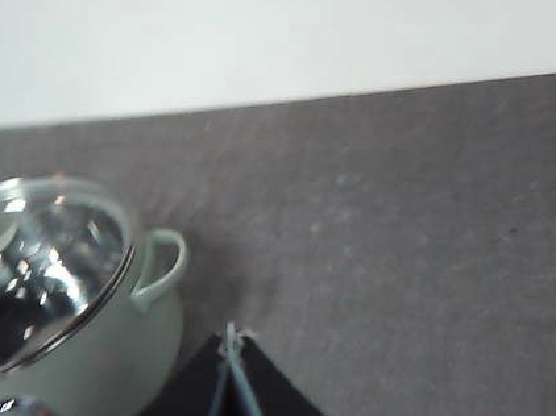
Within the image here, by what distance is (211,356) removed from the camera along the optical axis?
0.376 feet

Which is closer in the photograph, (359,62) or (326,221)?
(326,221)

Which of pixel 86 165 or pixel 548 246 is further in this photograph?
pixel 86 165

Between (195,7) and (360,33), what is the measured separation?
0.213m

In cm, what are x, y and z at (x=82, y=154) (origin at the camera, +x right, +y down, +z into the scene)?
(-27.5, -7.5, 82.2)

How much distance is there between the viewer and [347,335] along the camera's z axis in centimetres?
50.1

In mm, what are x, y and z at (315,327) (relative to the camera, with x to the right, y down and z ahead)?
(33, 104, 514)

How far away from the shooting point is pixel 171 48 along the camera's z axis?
815 mm

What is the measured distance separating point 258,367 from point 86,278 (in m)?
0.457

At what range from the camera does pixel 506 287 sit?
50.8 centimetres

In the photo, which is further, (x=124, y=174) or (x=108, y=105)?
(x=108, y=105)

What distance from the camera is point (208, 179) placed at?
2.344ft

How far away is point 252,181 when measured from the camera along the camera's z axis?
27.35 inches

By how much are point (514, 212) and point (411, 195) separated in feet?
0.320

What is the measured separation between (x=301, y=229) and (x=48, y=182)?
252mm

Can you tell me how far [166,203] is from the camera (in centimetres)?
69.6

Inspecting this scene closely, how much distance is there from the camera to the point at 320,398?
46.0cm

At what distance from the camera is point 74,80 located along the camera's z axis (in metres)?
0.873

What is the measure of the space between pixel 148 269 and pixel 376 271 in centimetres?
21.6

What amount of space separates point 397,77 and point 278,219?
281 mm

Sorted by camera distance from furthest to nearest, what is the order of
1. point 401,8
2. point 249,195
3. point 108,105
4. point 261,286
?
point 108,105 → point 401,8 → point 249,195 → point 261,286

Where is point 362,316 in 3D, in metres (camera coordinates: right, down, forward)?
(0.073, 0.094, 0.513)

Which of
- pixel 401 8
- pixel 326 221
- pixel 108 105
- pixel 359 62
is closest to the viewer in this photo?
pixel 326 221
